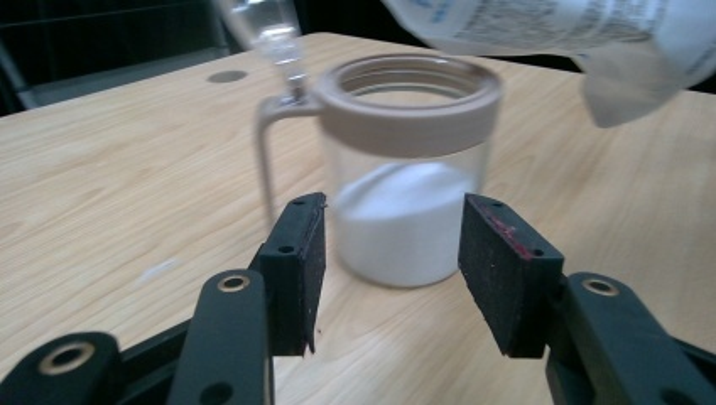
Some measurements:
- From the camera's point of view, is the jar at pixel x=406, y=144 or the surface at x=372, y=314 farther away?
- the surface at x=372, y=314
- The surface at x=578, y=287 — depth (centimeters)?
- 6.6 cm
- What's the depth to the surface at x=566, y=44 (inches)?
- 5.5 in
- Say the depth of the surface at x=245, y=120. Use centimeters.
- 35.7 cm
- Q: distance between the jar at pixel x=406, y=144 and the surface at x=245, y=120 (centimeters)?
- 26.4 cm
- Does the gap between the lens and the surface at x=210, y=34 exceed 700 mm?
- yes
